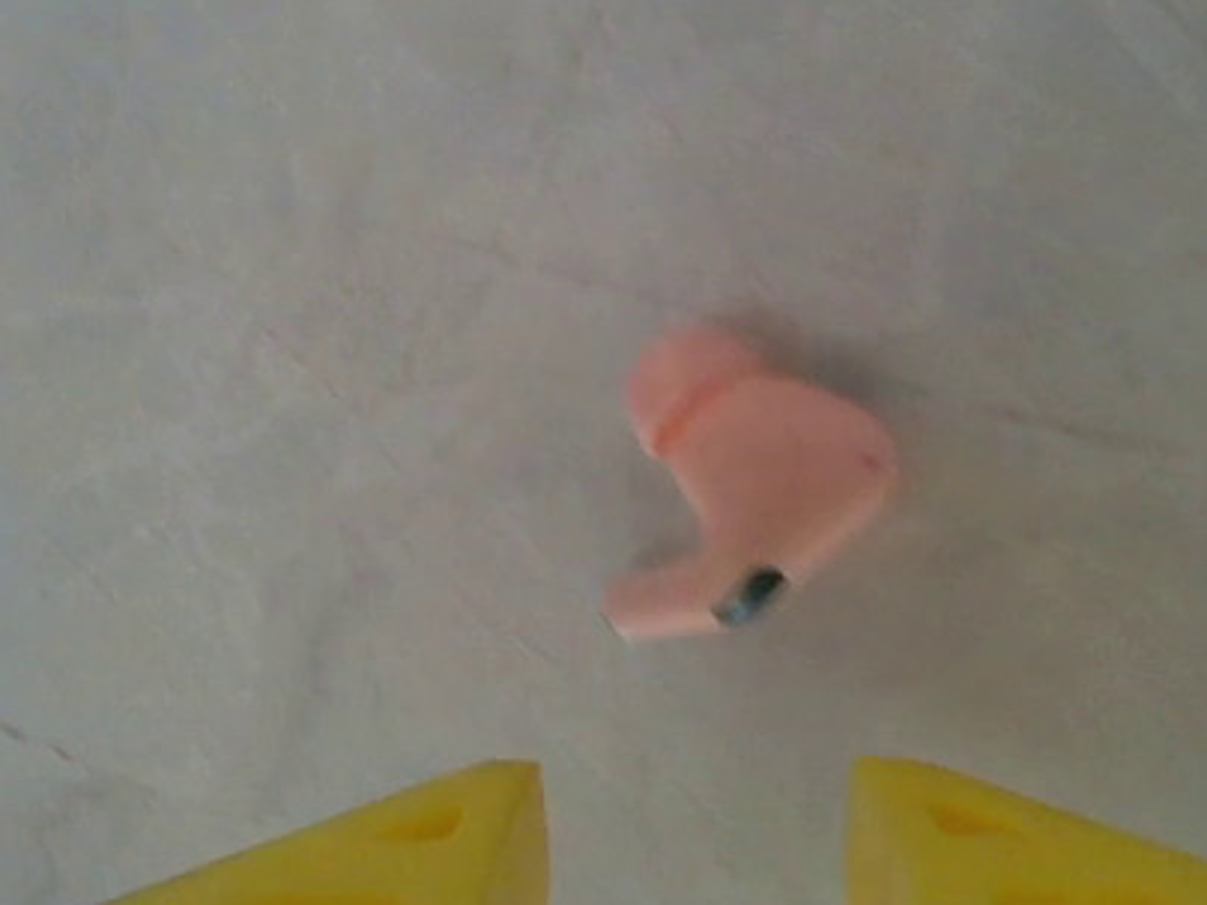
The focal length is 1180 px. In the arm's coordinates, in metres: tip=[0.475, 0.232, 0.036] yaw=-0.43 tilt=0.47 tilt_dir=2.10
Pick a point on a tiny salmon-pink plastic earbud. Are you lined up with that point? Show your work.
Tiny salmon-pink plastic earbud: at (784, 470)
Going straight down, the gripper lands at: (761, 722)
Error right in the picture ≈ 0.005 m
Error up in the picture ≈ 0.028 m
Picture right, in the arm's axes = (cos(yaw), sin(yaw)) = (cos(-0.43), sin(-0.43)) = (0.909, -0.417)
Picture up, in the arm's axes = (-sin(yaw), cos(yaw)) = (0.417, 0.909)
Move = error right * picture right + error up * picture up = 0.005 * (0.909, -0.417) + 0.028 * (0.417, 0.909) = (0.016, 0.023) m
New position = tip + move = (0.475, 0.232) + (0.016, 0.023) = (0.491, 0.255) m
Distance to move = sqrt(0.016^2 + 0.023^2) = 0.028 m
Lined up (within 0.02 m)? 0.028 >= 0.02, so no
